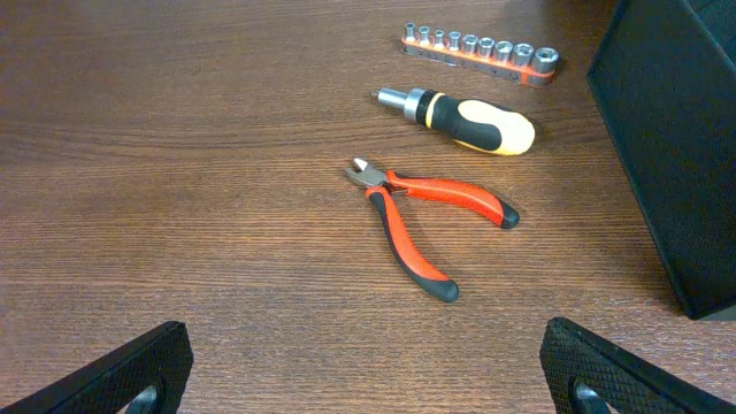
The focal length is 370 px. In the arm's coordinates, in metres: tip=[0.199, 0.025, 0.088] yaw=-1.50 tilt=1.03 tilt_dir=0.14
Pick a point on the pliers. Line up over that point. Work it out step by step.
Pliers: at (451, 191)
Spot straight below the gripper: (391, 390)
Error right in the picture ~ 0.040 m
Error up in the picture ~ 0.105 m
Picture right, in the arm's axes = (cos(yaw), sin(yaw)) = (cos(-1.50), sin(-1.50)) = (0.071, -0.997)
Picture up, in the arm's axes = (-sin(yaw), cos(yaw)) = (0.997, 0.071)
Move = error right * picture right + error up * picture up = 0.040 * (0.071, -0.997) + 0.105 * (0.997, 0.071) = (0.108, -0.032) m
Target = tip + move = (0.199, 0.025) + (0.108, -0.032) = (0.307, -0.007) m
Distance to move = sqrt(0.108**2 + (-0.032)**2) = 0.113 m
Lined up already (within 0.02 m)? 0.113 >= 0.02, so no
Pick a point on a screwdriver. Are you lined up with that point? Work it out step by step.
Screwdriver: at (484, 127)
Spot straight below the gripper: (391, 390)
Error right in the picture ~ 0.063 m
Error up in the picture ~ 0.141 m
Picture right, in the arm's axes = (cos(yaw), sin(yaw)) = (cos(-1.50), sin(-1.50)) = (0.071, -0.997)
Picture up, in the arm's axes = (-sin(yaw), cos(yaw)) = (0.997, 0.071)
Move = error right * picture right + error up * picture up = 0.063 * (0.071, -0.997) + 0.141 * (0.997, 0.071) = (0.145, -0.053) m
Target = tip + move = (0.199, 0.025) + (0.145, -0.053) = (0.344, -0.028) m
Distance to move = sqrt(0.145**2 + (-0.053)**2) = 0.154 m
Lined up (within 0.02 m)? 0.154 >= 0.02, so no
